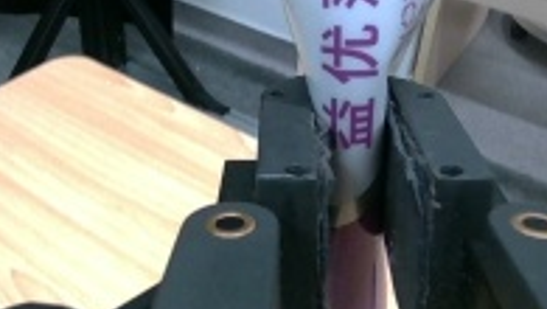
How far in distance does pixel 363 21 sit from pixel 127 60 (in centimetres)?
162.0

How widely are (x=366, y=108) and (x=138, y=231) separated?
31.9cm

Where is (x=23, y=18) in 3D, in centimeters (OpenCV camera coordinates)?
(-71.8, -39.4, 174.5)

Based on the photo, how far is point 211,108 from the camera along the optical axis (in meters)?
1.467

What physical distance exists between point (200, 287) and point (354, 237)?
4.1 centimetres

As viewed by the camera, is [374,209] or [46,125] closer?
[374,209]

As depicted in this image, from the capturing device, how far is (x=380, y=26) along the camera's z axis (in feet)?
0.269

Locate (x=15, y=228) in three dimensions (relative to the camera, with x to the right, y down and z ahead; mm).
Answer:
(-157, 44, 384)

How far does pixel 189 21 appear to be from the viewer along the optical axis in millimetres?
1696

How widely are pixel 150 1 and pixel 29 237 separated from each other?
4.123ft

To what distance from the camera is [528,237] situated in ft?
0.223

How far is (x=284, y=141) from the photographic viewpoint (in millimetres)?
84

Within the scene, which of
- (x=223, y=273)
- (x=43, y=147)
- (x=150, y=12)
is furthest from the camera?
(x=150, y=12)

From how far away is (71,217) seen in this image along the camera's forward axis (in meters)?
0.393

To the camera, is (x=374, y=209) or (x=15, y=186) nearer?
(x=374, y=209)

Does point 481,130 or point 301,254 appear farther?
point 481,130

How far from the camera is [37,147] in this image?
44.1 centimetres

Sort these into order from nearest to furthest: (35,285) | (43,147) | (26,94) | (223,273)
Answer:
(223,273), (35,285), (43,147), (26,94)

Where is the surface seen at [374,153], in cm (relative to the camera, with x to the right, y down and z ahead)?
(1.5, 0.0, 9.2)

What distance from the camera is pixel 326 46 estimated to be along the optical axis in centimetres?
8.4

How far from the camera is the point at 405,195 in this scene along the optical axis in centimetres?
8.4

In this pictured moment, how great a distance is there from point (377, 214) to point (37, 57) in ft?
4.804

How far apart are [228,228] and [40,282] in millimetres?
315
